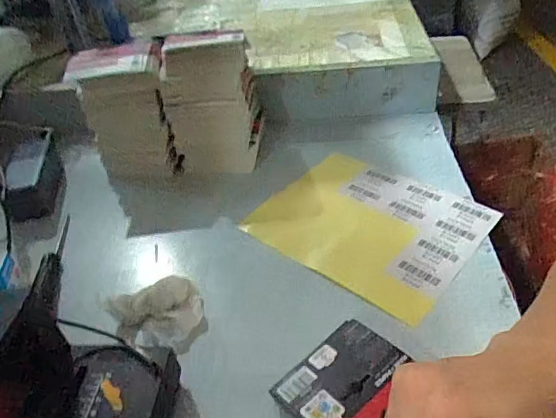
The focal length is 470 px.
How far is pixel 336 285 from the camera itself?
1.565ft

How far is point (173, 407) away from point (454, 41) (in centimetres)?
130.2

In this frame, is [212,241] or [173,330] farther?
[212,241]

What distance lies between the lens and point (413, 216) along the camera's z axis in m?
0.547

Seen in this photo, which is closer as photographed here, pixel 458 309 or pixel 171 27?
pixel 458 309

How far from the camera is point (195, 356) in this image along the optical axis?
425mm

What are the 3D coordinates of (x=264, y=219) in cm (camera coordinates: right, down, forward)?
(-1.6, 1.3, 55.7)

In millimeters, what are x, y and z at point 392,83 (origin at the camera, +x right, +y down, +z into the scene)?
(174, -190, 706)

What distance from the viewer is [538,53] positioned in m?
1.726

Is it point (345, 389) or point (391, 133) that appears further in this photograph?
point (391, 133)

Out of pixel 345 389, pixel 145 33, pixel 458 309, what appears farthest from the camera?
pixel 145 33

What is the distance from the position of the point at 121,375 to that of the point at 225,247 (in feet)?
0.622

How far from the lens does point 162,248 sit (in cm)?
53.6

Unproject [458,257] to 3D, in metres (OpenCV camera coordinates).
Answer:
(0.190, 0.051, 0.489)

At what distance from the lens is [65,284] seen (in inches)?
20.29

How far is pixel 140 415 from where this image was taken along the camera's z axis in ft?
1.175

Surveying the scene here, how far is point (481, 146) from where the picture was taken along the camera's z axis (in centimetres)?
83.7

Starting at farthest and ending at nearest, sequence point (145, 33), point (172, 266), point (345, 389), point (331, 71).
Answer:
point (145, 33), point (331, 71), point (172, 266), point (345, 389)

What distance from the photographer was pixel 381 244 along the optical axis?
1.679 feet

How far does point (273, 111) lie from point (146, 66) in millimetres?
220

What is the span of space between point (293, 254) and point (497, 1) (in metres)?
2.076

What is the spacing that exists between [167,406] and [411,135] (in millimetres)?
501

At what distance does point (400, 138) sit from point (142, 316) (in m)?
0.439
